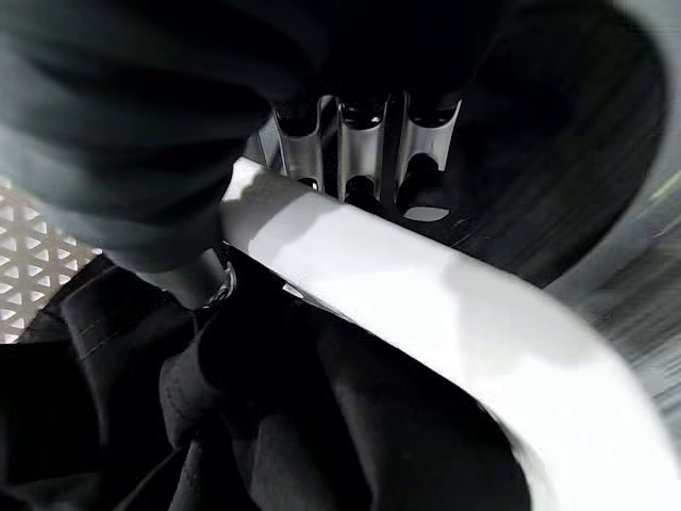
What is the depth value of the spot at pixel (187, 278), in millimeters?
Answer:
approximately 85 mm
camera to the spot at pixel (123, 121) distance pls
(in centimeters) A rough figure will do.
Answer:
approximately 5 cm
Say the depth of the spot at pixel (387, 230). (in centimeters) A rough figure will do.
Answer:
approximately 8 cm
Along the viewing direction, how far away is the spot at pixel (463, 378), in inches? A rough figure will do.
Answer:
approximately 3 in
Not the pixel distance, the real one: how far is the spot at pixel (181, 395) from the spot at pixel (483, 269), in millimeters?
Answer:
approximately 89 mm
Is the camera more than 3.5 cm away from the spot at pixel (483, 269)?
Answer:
yes
